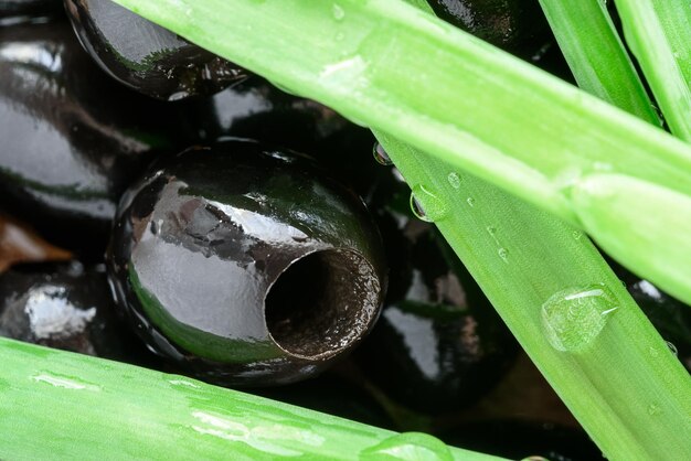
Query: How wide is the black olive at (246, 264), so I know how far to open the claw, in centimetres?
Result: Approx. 1.7 cm
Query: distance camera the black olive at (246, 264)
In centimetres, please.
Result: Approx. 9.1 cm
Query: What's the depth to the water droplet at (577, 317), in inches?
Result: Approx. 3.4 in
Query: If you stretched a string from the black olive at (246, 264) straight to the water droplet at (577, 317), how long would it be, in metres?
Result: Approx. 0.023 m
